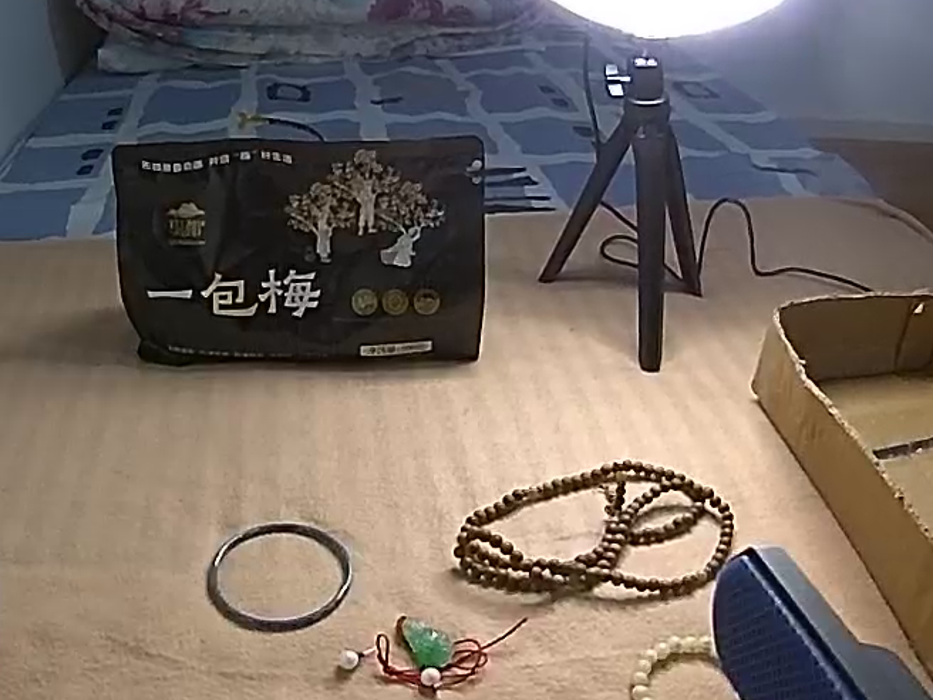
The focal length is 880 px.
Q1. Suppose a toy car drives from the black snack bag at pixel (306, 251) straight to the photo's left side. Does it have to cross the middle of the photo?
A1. no

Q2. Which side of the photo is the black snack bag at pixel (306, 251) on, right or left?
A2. left

